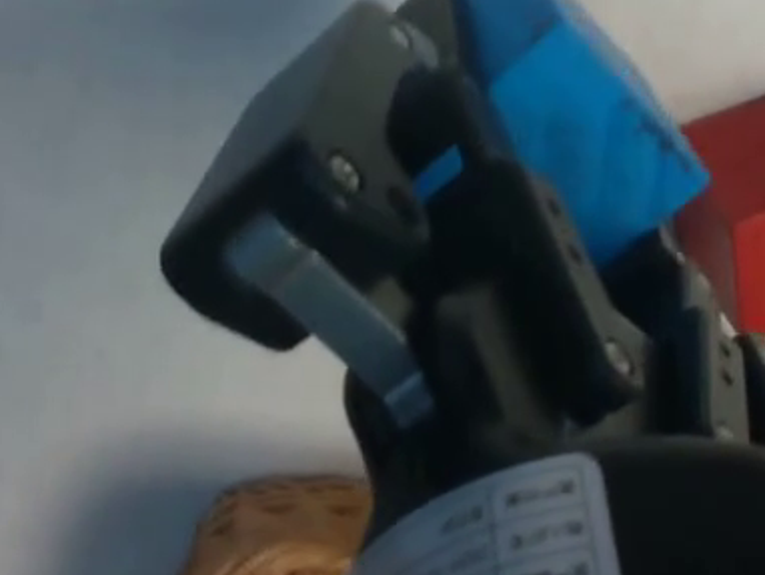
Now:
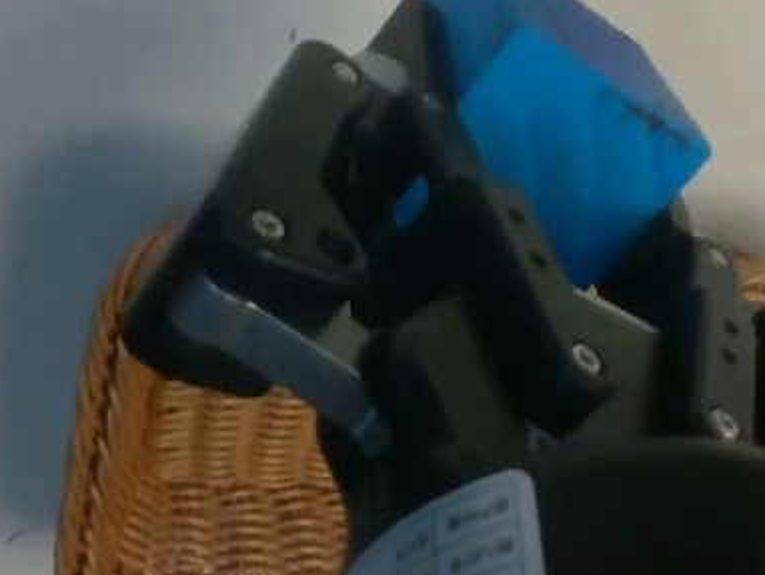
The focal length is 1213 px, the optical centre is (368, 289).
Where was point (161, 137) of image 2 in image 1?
[222, 432]
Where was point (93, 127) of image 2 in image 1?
[159, 425]
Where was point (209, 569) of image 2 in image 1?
out of view
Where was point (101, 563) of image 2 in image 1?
out of view
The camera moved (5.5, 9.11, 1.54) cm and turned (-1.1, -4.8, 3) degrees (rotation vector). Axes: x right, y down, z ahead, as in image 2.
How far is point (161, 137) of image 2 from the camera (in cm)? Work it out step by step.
Match in image 1: (222, 432)
Lens distortion: small
Corrected for the turn = (222, 432) rotated by (1.1, 4.8, -3) degrees = (331, 412)
Shift in y = 412 - 137 = 275 px
Pixels from centre = 412 - 289 = 123 px
Depth = (focal length * move down - pixels from centre * move ahead) / shift = (1213 * 9.11 - 123 * 1.54) / 275 = (11050.43 - 189.42) / 275 = 10861.01 / 275 = 39.5 cm
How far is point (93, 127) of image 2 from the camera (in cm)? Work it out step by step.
Match in image 1: (159, 425)
Lens distortion: small
Corrected for the turn = (159, 425) rotated by (1.1, 4.8, -3) degrees = (269, 408)
Shift in y = 408 - 127 = 281 px
Pixels from centre = 408 - 289 = 119 px
Depth = (focal length * move down - pixels from centre * move ahead) / shift = (1213 * 9.11 - 119 * 1.54) / 281 = (11050.43 - 183.26) / 281 = 10867.17 / 281 = 38.7 cm
